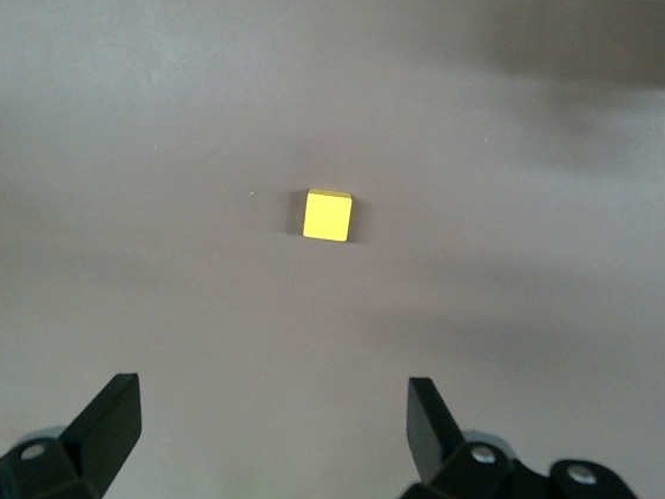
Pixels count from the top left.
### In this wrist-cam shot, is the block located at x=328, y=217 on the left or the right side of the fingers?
right

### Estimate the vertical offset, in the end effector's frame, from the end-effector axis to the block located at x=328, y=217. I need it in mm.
up: 24 mm

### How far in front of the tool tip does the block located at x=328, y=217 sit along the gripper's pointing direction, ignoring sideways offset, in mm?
361 mm

